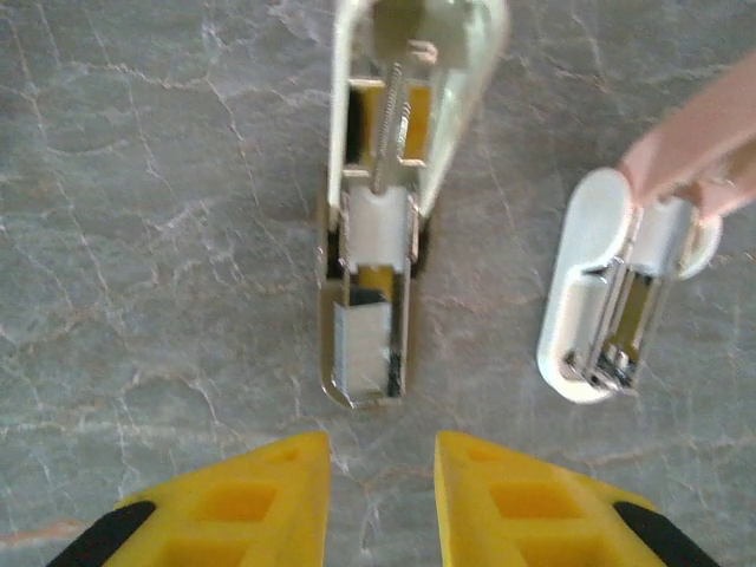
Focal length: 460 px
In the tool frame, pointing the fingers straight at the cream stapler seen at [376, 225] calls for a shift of 0.2 centimeters left and 3.8 centimeters up.
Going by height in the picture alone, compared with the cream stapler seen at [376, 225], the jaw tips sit lower.
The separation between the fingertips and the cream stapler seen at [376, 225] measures 4.9 centimeters.
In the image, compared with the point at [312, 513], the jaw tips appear higher.
